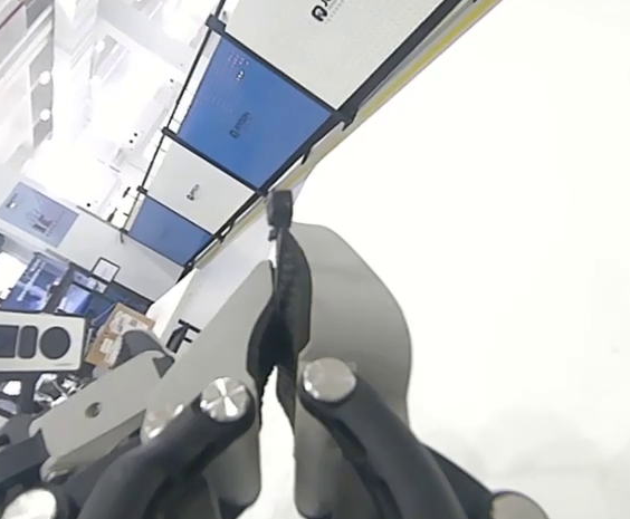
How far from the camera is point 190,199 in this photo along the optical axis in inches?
138.45

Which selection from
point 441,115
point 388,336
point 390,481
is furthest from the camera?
point 441,115

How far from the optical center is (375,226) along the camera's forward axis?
17.25 inches

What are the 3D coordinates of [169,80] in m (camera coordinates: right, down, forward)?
(-1.565, -1.910, 5.300)

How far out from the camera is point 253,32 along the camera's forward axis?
2.559 m

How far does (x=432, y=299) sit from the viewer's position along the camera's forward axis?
1.021 ft

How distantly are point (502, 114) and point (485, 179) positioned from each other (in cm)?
6.1

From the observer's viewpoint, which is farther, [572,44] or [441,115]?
[441,115]

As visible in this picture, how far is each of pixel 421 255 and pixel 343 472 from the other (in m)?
0.277

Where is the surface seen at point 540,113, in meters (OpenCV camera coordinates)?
(0.143, -0.093, 0.316)

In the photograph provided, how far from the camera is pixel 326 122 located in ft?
9.835

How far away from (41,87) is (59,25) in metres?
0.655

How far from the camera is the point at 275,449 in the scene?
0.385m

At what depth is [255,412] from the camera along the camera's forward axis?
0.283 feet

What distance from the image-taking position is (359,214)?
1.592ft

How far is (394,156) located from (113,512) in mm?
448

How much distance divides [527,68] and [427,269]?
16.8 cm

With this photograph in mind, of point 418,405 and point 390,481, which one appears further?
point 418,405

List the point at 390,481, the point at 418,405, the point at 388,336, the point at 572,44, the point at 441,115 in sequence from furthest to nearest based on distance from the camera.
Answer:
1. the point at 441,115
2. the point at 572,44
3. the point at 418,405
4. the point at 388,336
5. the point at 390,481

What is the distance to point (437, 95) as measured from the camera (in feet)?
1.561

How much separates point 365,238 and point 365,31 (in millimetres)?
2331

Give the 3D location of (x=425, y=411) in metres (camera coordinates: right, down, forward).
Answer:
(0.058, 0.081, 0.265)
